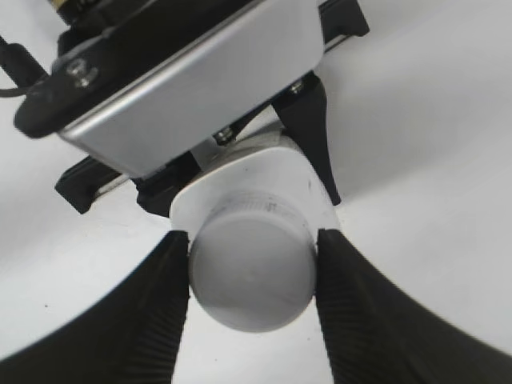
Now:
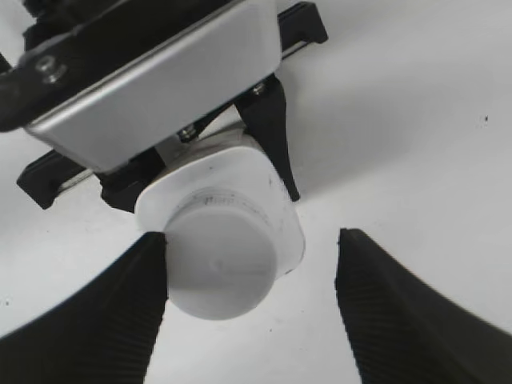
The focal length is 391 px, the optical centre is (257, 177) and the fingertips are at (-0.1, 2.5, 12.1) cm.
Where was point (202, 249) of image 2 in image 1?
[236, 257]
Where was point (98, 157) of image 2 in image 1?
[133, 161]
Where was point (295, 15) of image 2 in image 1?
[335, 6]
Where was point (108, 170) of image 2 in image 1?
[144, 174]
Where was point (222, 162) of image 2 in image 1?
[257, 164]
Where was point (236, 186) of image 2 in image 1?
[273, 189]
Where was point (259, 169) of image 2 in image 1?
[297, 170]
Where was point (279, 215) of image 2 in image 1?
[319, 220]
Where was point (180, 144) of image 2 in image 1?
[216, 147]
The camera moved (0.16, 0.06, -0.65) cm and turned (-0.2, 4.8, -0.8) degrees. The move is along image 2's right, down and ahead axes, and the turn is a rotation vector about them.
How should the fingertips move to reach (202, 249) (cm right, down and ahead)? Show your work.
Same point in image 1: (236, 257)
Lens distortion: small
Corrected for the turn = (236, 257) rotated by (0.2, -4.8, 0.8) degrees = (202, 256)
Disparity in y = 256 - 249 = 7 px, too small to triangulate
Depth: about 12.0 cm
Right of the camera = (x - centre x) * depth / focal length = (202 - 257) * 12.0 / 391 = -1.7 cm
Down from the camera = (y - centre y) * depth / focal length = (249 - 177) * 12.0 / 391 = 2.2 cm
From the fingertips = (right, down, depth) - fingertips = (-1.7, 2.2, 12.0) - (-0.1, 2.5, 12.1) = (-1.6, -0.3, -0.1) cm
Between the fingers? yes
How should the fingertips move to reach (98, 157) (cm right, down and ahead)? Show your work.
Same point in image 1: (133, 161)
Lens distortion: small
Corrected for the turn = (133, 161) rotated by (0.2, -4.8, 0.8) degrees = (96, 157)
Disparity in x = 96 - 98 = -2 px, too small to triangulate
Depth: about 10.5 cm
Right of the camera = (x - centre x) * depth / focal length = (98 - 257) * 10.5 / 391 = -4.3 cm
Down from the camera = (y - centre y) * depth / focal length = (157 - 177) * 10.5 / 391 = -0.5 cm
From the fingertips = (right, down, depth) - fingertips = (-4.3, -0.5, 10.5) - (-0.1, 2.5, 12.1) = (-4.2, -3.0, -1.6) cm
Between the fingers? no
